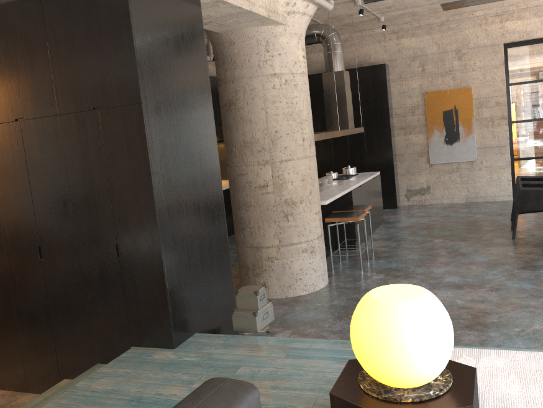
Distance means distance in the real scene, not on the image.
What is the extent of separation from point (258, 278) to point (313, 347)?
275cm

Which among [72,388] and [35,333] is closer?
[72,388]

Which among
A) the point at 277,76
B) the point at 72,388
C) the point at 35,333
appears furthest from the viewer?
the point at 277,76

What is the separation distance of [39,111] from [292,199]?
9.82 feet

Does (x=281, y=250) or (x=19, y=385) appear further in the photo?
(x=281, y=250)

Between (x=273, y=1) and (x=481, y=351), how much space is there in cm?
394

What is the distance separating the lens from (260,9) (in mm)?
5278

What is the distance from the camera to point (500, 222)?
9132 millimetres

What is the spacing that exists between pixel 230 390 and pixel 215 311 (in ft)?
9.27

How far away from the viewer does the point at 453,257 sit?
7.24 meters

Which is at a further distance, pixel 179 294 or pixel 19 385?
pixel 19 385

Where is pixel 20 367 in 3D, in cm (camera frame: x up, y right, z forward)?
(-133, -204, 450)

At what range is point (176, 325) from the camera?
12.9 ft

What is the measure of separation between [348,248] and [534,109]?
19.4 feet

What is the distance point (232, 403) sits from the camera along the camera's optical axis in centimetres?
160

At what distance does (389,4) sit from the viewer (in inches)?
364

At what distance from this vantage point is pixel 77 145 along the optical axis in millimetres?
3929

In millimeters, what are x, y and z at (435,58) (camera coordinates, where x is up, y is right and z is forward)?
(2972, 3366, 11230)

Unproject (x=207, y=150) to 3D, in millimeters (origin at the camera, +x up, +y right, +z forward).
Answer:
(432, -518, 4469)

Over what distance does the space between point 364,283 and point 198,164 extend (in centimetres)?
305

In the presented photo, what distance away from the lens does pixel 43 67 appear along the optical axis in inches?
155

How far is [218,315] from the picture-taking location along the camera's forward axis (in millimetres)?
4503

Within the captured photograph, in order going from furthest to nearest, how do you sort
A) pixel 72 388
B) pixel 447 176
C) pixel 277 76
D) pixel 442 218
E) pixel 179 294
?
pixel 447 176 > pixel 442 218 > pixel 277 76 > pixel 179 294 > pixel 72 388
